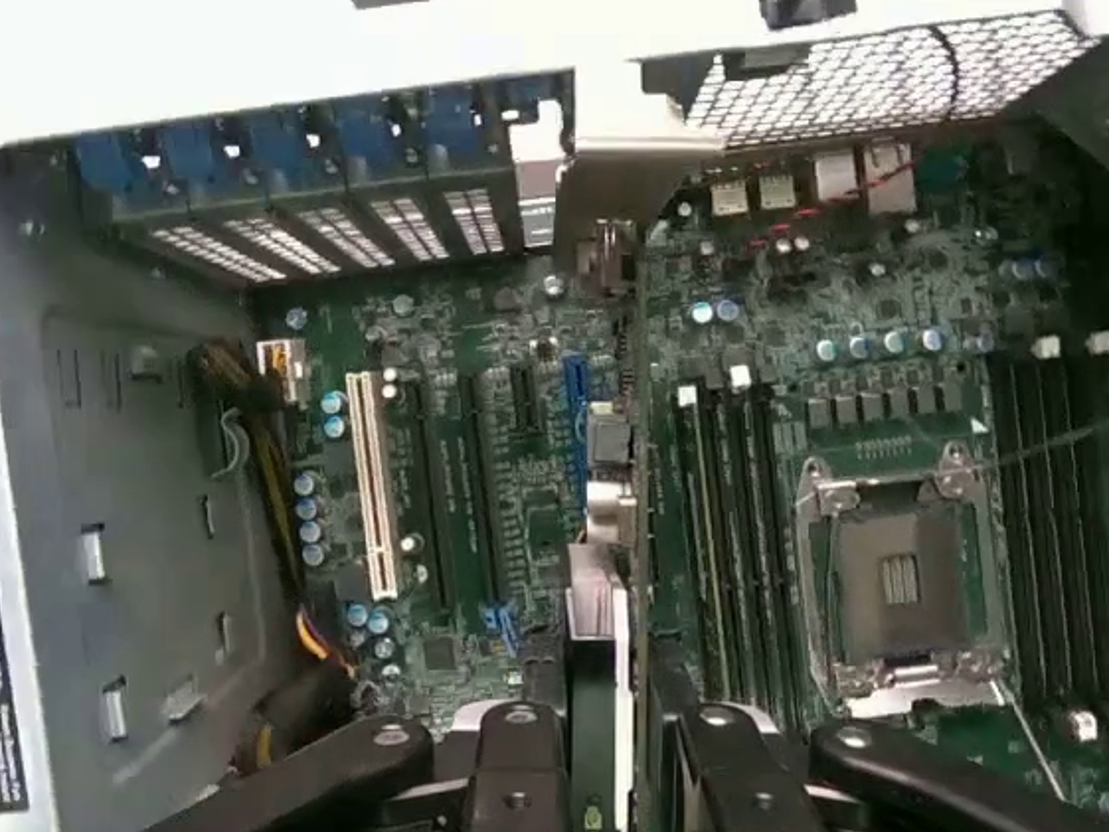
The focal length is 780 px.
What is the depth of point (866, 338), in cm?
30.0
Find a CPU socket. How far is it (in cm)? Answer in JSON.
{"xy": [902, 580], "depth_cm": 30.2}
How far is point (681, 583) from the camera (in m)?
0.302
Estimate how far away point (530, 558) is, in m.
0.302
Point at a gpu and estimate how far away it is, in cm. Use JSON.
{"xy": [601, 621], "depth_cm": 14.2}
